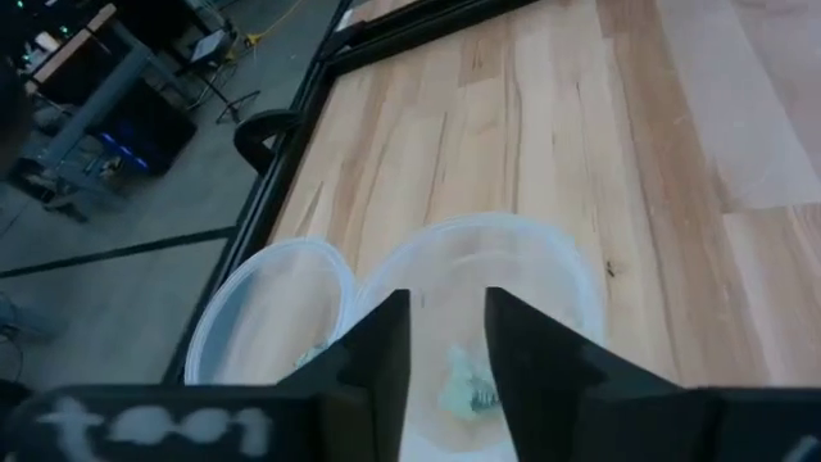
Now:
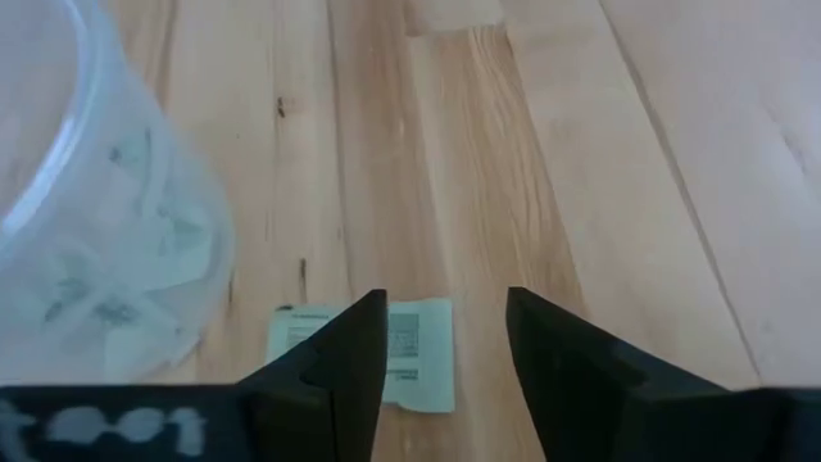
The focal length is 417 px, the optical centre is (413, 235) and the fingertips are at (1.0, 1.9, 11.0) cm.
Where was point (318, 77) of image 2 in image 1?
[641, 246]
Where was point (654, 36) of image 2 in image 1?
out of view
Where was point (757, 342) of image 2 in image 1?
out of view
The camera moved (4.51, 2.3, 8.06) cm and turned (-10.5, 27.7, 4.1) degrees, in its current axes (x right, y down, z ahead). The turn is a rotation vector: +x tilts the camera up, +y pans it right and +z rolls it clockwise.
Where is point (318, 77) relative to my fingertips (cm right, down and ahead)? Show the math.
In image 1: (641, 246)
Lens distortion: small
Corrected for the turn = (641, 246) rotated by (10.5, -27.7, -4.1) degrees = (419, 163)
Shift in x = 419 - 318 = 101 px
Pixels from centre = 419 - 413 = 6 px
Depth = (focal length * move right - pixels from centre * move ahead) / shift = (417 * 4.51 - 6 * 8.06) / 101 = (1880.67 - 48.36) / 101 = 1832.31 / 101 = 18.1 cm
Right of the camera = (x - centre x) * depth / focal length = (318 - 413) * 18.1 / 417 = -4.1 cm
Down from the camera = (y - centre y) * depth / focal length = (77 - 235) * 18.1 / 417 = -6.9 cm
Offset = (right, down, depth) - fingertips = (-4.1, -6.9, 18.1) - (1.0, 1.9, 11.0) = (-5.1, -8.8, 7.1) cm
Between the fingers? no
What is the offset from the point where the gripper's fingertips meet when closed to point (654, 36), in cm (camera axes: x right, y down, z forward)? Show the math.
In image 1: out of view, so can't triangulate
Depth ≈ 17.5 cm
Right of the camera ≈ 10.3 cm
Down from the camera ≈ -8.4 cm
Offset = (right, down, depth) - fingertips = (10.3, -8.4, 17.5) - (1.0, 1.9, 11.0) = (9.3, -10.3, 6.5) cm
Between the fingers? no
